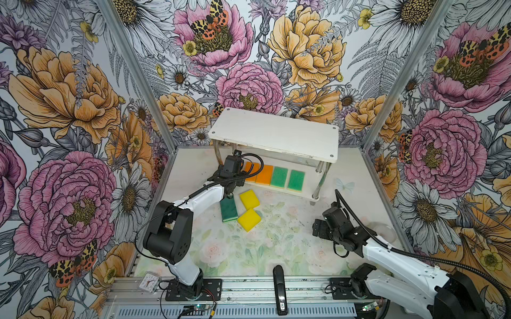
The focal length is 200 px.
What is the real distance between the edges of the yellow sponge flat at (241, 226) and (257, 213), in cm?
9.2
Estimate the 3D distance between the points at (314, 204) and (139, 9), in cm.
107.9
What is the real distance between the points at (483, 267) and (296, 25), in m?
1.041
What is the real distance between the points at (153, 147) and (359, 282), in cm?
109.8
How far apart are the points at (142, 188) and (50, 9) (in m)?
0.676
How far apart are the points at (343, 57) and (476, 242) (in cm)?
83.0
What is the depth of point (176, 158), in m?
1.198
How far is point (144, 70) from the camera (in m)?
0.923
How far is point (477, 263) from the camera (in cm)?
63.2
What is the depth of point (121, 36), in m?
0.793
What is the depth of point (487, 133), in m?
0.610
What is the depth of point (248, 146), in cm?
77.6
